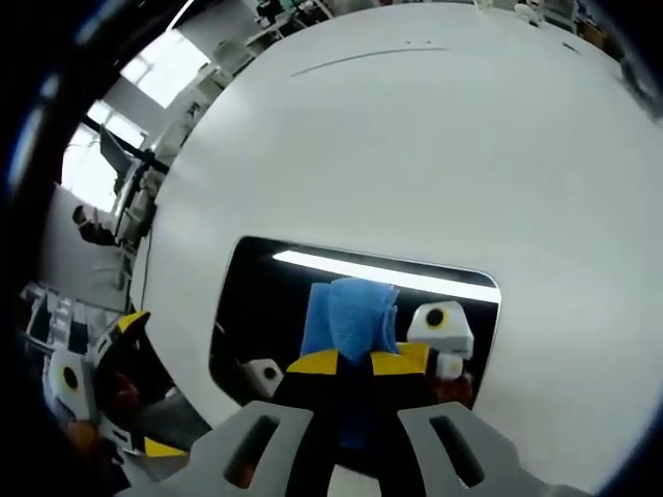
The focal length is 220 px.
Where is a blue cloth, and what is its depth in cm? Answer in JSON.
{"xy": [350, 315], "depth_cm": 10.6}
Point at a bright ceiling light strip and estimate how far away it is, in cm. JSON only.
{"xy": [454, 289], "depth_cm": 11.7}
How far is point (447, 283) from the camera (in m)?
0.120
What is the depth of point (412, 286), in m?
0.128
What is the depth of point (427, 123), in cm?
16.5
